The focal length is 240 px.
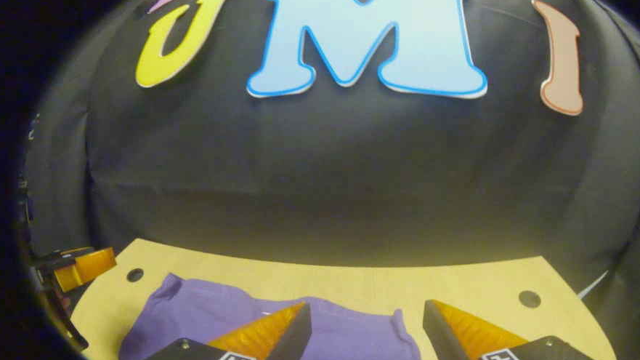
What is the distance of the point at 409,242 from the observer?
14.51 inches

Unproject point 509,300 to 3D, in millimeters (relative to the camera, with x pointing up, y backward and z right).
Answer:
(-230, -248, 316)

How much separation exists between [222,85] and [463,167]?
41.5cm

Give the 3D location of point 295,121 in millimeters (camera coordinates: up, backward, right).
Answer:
(96, -331, -38)

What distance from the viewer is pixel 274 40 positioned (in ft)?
0.98

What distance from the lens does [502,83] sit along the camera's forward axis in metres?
0.24

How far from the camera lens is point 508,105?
248 millimetres

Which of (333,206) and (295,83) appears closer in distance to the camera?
(295,83)

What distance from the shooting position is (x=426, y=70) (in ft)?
0.84

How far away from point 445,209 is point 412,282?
0.525 feet

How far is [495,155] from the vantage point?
284mm

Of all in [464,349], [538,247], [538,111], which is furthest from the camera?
[538,247]

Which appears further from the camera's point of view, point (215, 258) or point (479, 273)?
point (215, 258)

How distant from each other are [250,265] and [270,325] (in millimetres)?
358

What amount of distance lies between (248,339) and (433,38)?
1.281ft

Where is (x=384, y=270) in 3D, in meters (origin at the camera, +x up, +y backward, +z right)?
(-0.192, -0.392, 0.116)

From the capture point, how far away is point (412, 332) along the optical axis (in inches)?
9.56

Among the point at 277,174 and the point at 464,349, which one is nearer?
the point at 464,349

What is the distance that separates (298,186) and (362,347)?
0.28 metres

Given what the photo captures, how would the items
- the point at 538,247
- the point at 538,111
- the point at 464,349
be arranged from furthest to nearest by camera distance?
the point at 538,247 → the point at 538,111 → the point at 464,349

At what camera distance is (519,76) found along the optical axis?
224mm

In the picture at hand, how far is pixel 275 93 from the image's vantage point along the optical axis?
32.5 centimetres

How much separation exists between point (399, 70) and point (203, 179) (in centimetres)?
38.3
